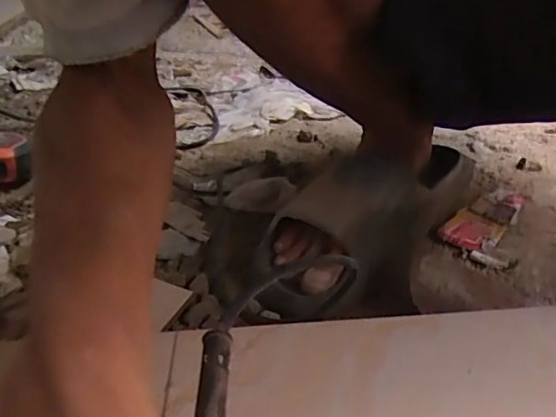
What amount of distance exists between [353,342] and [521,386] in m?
0.089

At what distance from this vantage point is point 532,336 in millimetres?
304

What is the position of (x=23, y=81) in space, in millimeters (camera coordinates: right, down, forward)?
(-497, -247, 1042)

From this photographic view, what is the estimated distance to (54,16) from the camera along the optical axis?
0.906 feet

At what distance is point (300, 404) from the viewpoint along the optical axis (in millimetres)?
273

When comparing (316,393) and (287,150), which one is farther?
(287,150)

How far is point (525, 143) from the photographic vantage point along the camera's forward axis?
694 millimetres

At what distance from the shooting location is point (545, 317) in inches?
12.38

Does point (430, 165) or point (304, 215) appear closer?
point (304, 215)

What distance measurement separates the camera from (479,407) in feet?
0.884

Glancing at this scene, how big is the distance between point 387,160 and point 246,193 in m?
0.174

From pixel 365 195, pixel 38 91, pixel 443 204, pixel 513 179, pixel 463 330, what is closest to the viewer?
pixel 463 330

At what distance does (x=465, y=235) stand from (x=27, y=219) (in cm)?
47.7

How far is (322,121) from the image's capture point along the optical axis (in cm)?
82.3

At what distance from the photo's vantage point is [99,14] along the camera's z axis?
0.276 meters

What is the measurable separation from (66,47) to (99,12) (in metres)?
0.032

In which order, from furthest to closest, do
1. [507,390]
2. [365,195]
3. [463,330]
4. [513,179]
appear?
[513,179] > [365,195] > [463,330] > [507,390]

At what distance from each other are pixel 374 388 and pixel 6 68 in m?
1.091

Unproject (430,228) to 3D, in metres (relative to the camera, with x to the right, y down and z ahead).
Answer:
(0.151, 0.020, 0.535)

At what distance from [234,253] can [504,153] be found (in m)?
0.377

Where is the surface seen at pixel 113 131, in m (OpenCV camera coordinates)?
(-0.085, -0.040, 0.276)

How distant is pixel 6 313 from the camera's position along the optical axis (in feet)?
1.417

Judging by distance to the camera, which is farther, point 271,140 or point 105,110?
point 271,140
